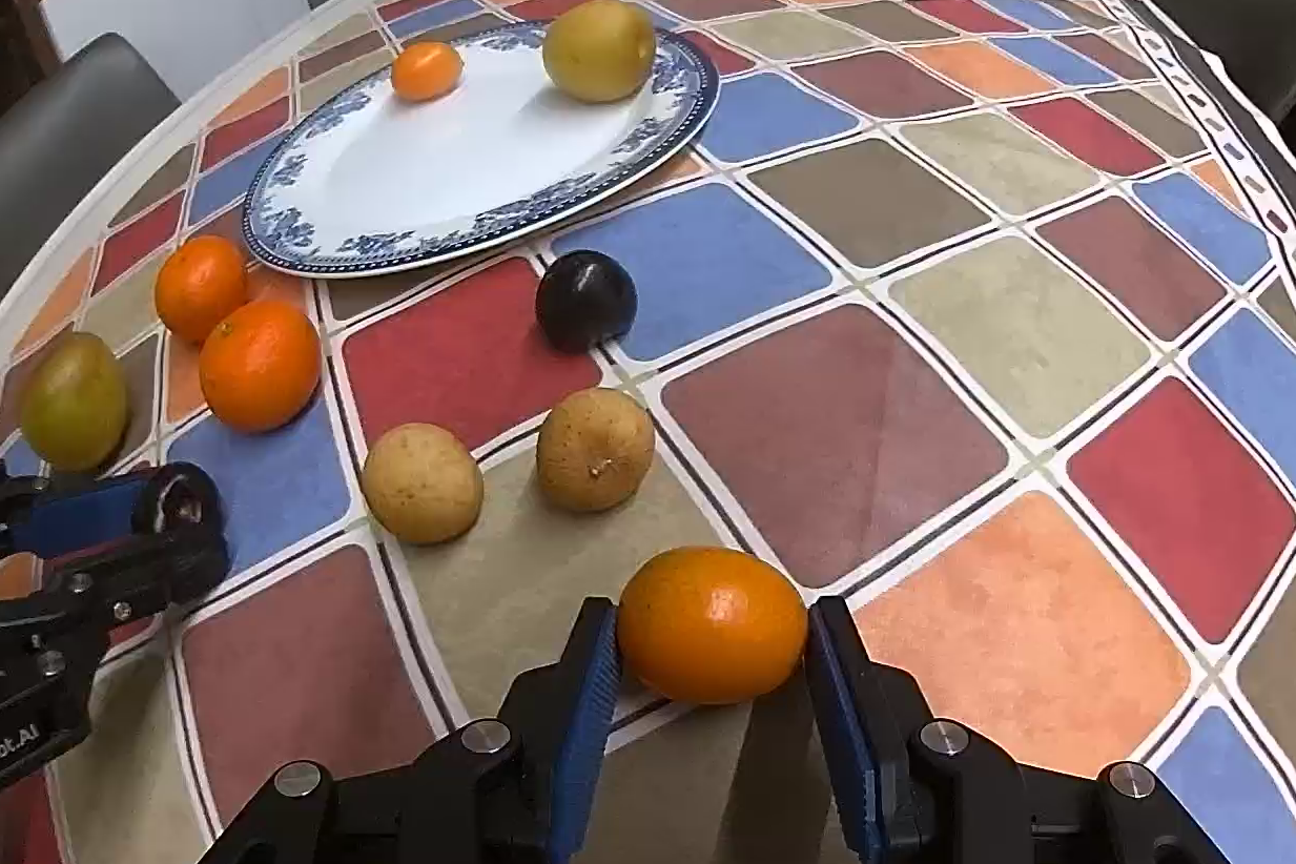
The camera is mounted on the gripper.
Question: Suppose the yellow fruit at pixel (419, 478) were placed in the yellow-green fruit at pixel (600, 46)'s spot. Would it appear smaller in the camera image than it does now?
A. no B. yes
Answer: B.

Question: If a robot cleared objects in order of distance from the camera, nearest first, would the yellow fruit at pixel (419, 478) be cleared before the yellow-green fruit at pixel (600, 46)?
A. yes B. no
Answer: A.

Question: Pushing it toward the image centre, which direction does the yellow fruit at pixel (419, 478) go: right or left?
A. left B. right
Answer: B.

Question: Horizontally in the camera view, the space between the orange at pixel (712, 625) and the yellow fruit at pixel (419, 478) lies on which side of the yellow fruit at pixel (419, 478), left or right?
A. right B. left
Answer: A.

